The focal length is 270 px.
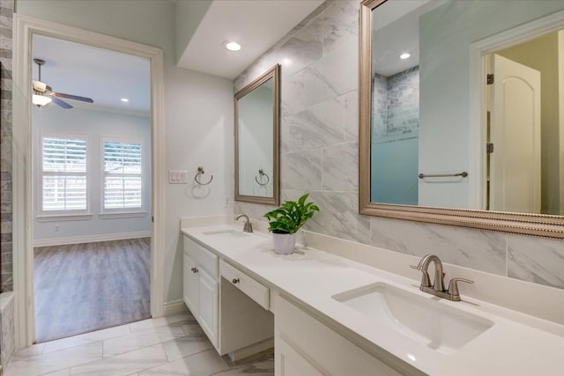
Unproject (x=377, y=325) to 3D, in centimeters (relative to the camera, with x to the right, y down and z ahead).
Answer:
(28, 40, 79)

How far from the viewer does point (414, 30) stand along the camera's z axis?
1.22m

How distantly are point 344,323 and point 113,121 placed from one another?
630 cm

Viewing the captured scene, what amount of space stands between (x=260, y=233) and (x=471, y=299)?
153cm

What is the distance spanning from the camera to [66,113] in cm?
514

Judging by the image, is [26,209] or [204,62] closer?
[26,209]

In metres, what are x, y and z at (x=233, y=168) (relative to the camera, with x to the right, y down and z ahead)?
(-0.50, -0.20, 2.76)

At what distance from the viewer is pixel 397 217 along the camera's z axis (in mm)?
1223

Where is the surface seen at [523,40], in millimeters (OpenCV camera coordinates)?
(797, -487, 888)

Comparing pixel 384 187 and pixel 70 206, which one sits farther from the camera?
pixel 70 206

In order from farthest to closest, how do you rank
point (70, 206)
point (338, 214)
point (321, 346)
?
1. point (70, 206)
2. point (338, 214)
3. point (321, 346)

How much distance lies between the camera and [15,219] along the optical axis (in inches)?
74.0

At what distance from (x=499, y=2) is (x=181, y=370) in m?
2.44

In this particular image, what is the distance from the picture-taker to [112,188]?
5.64 m

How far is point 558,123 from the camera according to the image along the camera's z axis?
0.81 m

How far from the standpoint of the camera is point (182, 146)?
251 centimetres

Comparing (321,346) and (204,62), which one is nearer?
(321,346)

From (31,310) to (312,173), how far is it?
90.1 inches

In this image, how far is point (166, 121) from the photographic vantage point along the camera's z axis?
2428 millimetres

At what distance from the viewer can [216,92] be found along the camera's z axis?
2.69 metres

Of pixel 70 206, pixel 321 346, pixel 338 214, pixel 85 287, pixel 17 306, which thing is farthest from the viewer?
pixel 70 206

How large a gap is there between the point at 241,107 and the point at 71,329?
2404mm

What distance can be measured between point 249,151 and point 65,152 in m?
4.68
